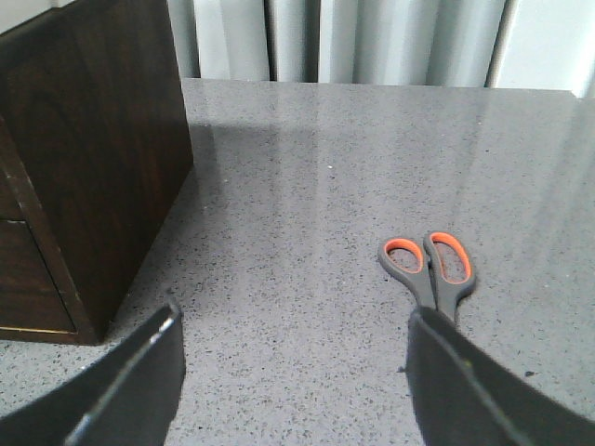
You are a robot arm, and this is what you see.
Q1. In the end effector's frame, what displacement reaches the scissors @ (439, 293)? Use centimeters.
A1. It's 11.0 centimeters to the right, 11.2 centimeters down and 21.1 centimeters forward in the gripper's frame.

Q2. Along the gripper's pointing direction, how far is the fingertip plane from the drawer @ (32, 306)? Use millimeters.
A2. Estimated 165 millimeters.

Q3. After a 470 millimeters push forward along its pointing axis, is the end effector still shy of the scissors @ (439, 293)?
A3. No

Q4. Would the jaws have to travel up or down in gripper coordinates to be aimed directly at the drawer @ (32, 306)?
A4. In the gripper's own frame, pointing straight at the drawer @ (32, 306) requires the gripper to move down.

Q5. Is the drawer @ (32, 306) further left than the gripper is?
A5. Yes

